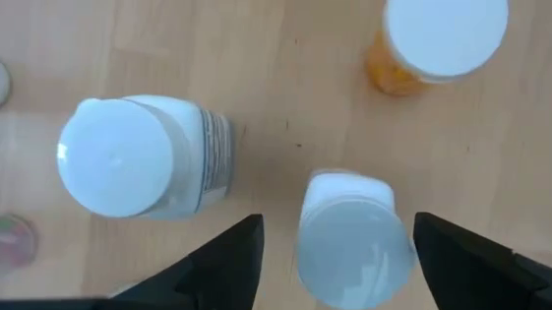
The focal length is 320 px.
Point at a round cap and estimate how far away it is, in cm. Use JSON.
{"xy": [114, 147], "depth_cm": 10.2}
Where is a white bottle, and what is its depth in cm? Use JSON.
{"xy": [146, 146], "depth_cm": 10.2}
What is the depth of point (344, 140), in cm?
18.6
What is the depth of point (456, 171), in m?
0.187
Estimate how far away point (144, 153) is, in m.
0.102
